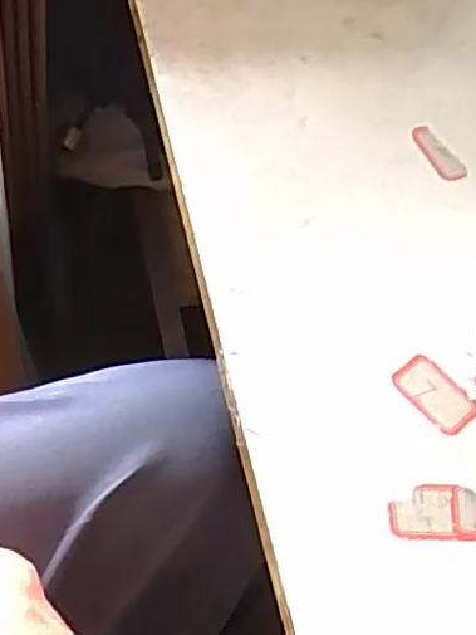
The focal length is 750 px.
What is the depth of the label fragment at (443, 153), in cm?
38.2
